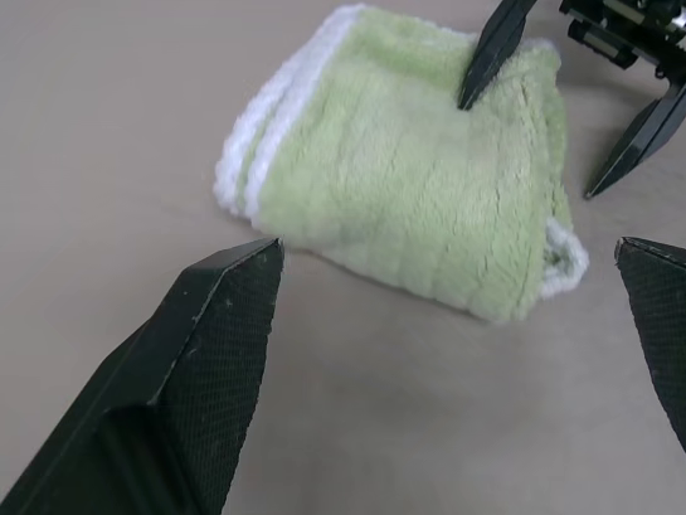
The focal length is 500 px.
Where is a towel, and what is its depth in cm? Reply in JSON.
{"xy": [354, 160], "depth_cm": 18.3}
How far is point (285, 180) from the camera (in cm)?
18.3
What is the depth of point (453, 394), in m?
0.177
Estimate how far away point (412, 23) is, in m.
0.232
